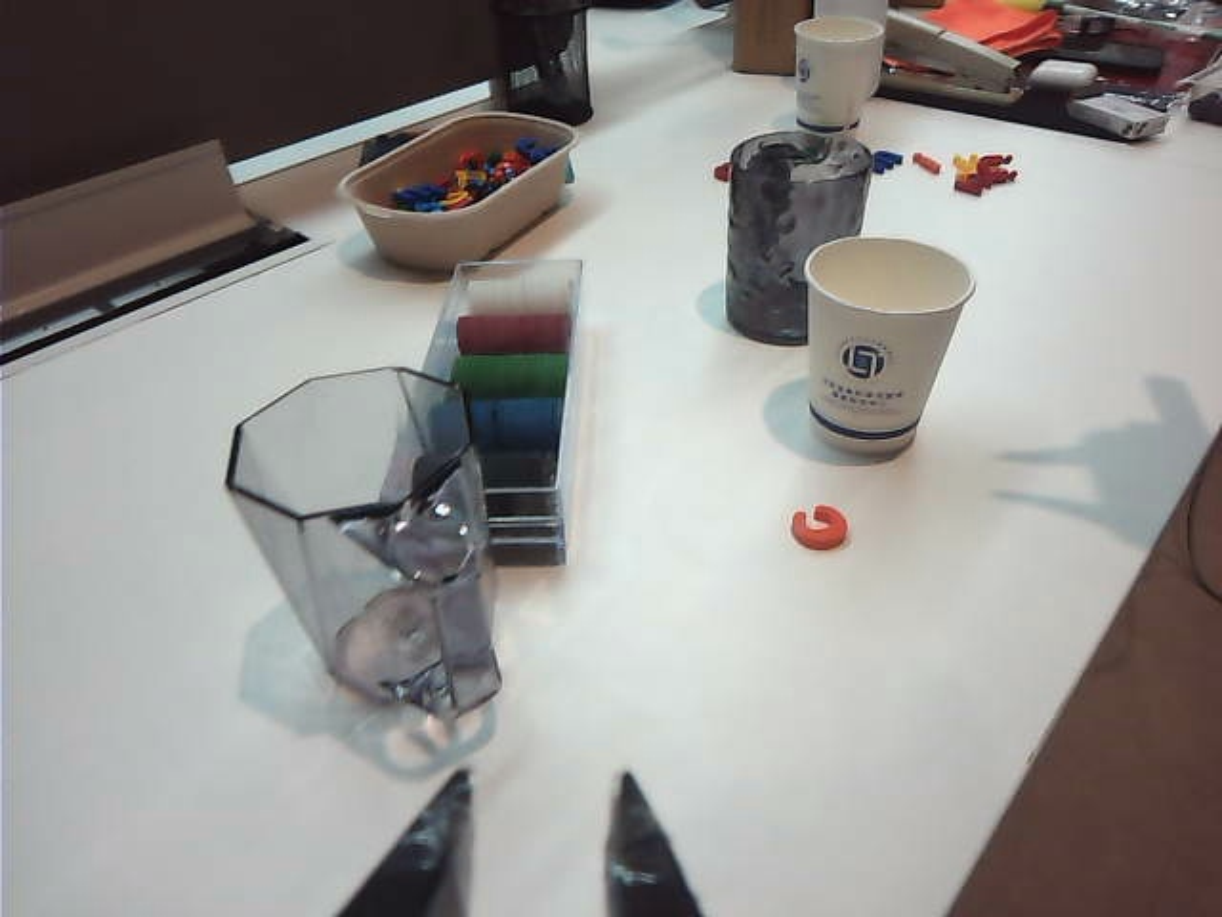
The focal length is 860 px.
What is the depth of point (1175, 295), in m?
0.535
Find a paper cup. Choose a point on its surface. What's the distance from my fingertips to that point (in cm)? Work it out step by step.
Where the fingertips would meet: pixel (542, 808), depth ≈ 9.5 cm
Paper cup: pixel (863, 371), depth ≈ 39.0 cm
Ahead = object depth - fingertip depth = 39.0 - 9.5 = 29.5 cm
Right of the fingertips ≈ 11.6 cm
Down from the fingertips ≈ -7.8 cm
Total distance = √(ahead² + right² + down²) = √(29.5² + 11.6² + (-7.8)²) = 32.6 cm
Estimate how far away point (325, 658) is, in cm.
32.2
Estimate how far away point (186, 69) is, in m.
0.646
